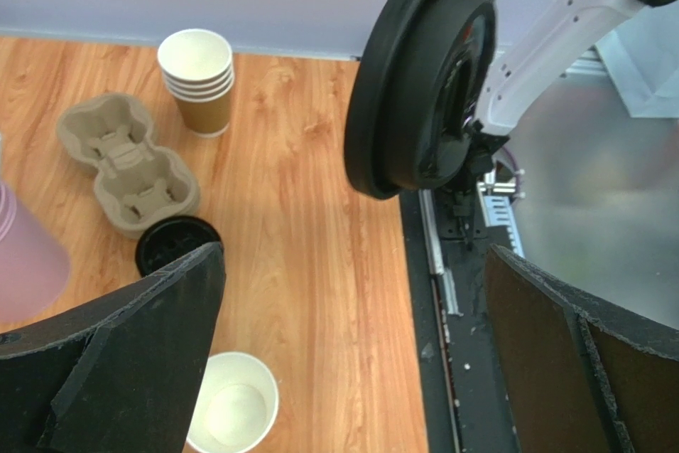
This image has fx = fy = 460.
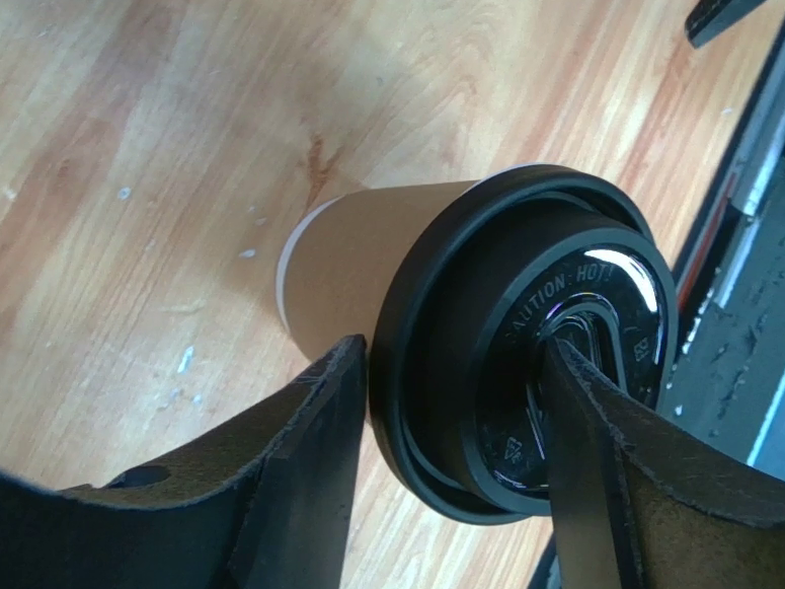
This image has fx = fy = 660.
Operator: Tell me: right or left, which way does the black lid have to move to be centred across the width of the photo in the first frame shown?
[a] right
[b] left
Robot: a
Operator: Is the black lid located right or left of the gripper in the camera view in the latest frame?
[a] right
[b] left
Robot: a
